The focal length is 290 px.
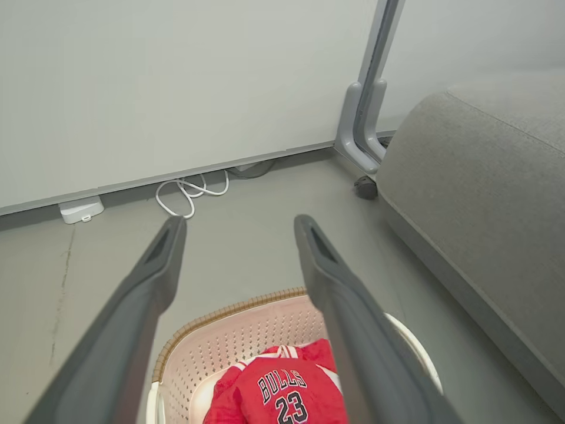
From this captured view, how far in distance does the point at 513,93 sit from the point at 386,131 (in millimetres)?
476

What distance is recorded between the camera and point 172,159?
0.655 m

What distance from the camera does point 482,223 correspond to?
43.5 centimetres

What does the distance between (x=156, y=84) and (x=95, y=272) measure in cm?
40.3

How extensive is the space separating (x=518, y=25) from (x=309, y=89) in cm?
65.2

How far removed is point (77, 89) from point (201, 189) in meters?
0.359

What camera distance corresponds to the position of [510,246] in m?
0.405

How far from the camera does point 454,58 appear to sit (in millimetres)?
816

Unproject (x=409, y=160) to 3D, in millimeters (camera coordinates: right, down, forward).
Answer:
(227, -93, 536)

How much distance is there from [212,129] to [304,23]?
29.5cm

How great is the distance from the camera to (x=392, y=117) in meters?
0.879

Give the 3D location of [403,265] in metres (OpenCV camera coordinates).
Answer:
(0.256, 0.113, 0.645)

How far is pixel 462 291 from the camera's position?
50.5cm

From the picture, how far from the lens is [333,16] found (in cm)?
59.5

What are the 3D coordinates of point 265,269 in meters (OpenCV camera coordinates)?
(-0.035, 0.120, 0.604)

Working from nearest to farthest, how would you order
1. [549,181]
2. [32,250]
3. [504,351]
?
[549,181], [504,351], [32,250]

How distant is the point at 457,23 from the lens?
2.420 feet

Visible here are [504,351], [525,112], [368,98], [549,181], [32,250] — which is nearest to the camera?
[549,181]

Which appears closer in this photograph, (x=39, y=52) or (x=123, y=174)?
(x=39, y=52)

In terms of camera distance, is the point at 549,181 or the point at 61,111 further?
the point at 61,111

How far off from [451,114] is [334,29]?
0.321 metres

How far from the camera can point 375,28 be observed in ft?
2.157

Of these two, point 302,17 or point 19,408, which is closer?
point 19,408
